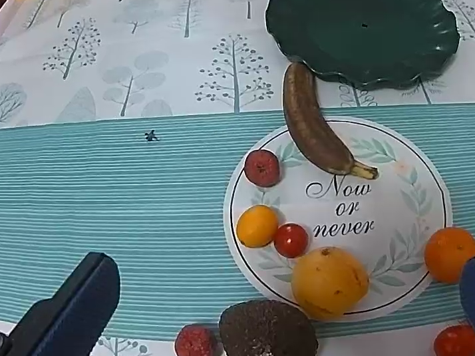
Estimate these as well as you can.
right or left: where does the browned banana have to go to get to the red tomato near <456, 345>? -> right
As the frame is displayed, does the empty green plate near <362, 28> sit down or up from the small red fruit near <196, 345>? -> up
In this wrist photo, which way must the tangerine be shifted sideways to sit at the horizontal centre? -> left
In the photo, is the dark avocado further right or further left than the empty green plate near <362, 28>? -> left
